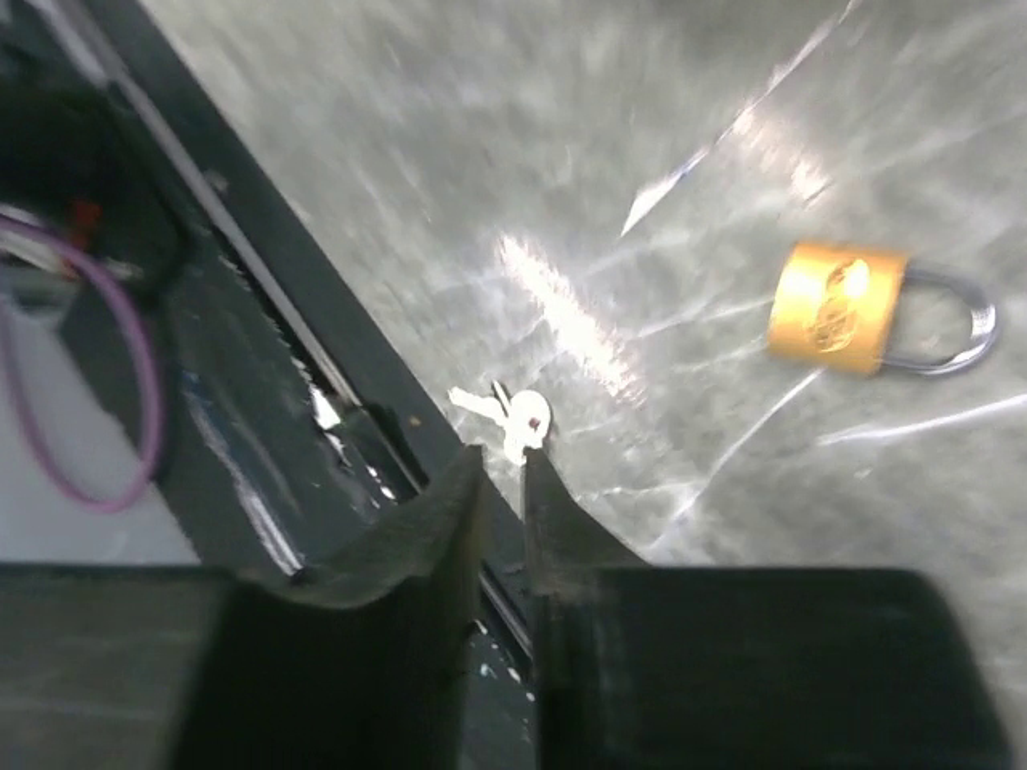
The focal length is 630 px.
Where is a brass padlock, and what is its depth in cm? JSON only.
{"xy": [836, 300], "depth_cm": 18.6}
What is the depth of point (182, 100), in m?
0.316
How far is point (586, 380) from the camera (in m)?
0.233
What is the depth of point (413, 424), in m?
0.270
